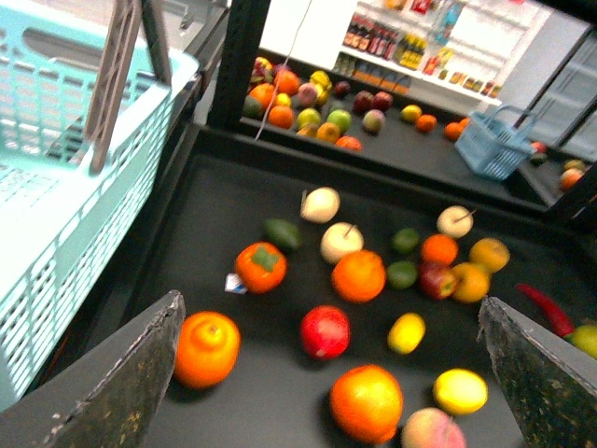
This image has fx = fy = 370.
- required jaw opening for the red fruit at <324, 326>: 3 inches
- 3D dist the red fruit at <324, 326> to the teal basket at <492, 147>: 46 inches
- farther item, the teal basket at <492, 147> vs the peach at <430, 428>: the teal basket
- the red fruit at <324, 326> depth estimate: 22 inches
